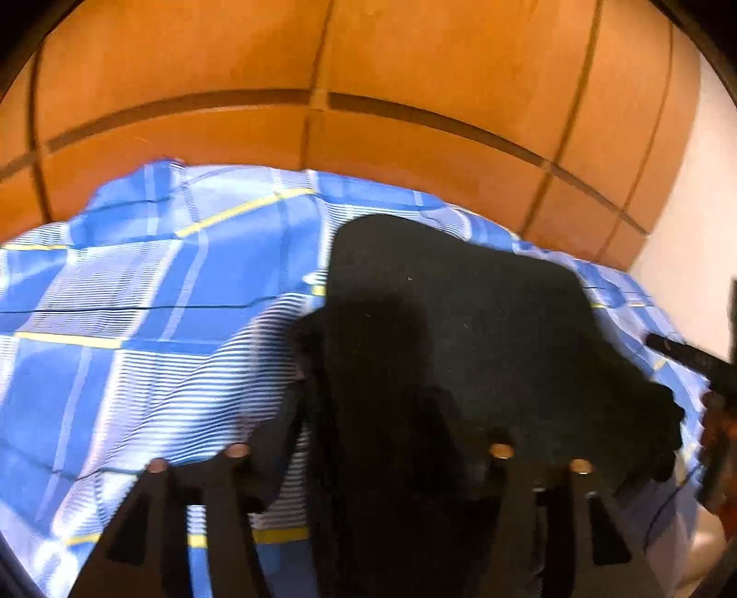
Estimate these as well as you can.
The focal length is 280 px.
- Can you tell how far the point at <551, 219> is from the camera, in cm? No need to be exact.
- 42 centimeters
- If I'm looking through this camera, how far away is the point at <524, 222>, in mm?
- 419 millimeters
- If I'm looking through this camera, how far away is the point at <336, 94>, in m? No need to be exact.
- 0.25 meters
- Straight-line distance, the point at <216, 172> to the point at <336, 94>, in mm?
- 167 millimeters
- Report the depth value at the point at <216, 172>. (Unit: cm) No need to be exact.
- 27 centimeters
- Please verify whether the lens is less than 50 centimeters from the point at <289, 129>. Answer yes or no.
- Yes
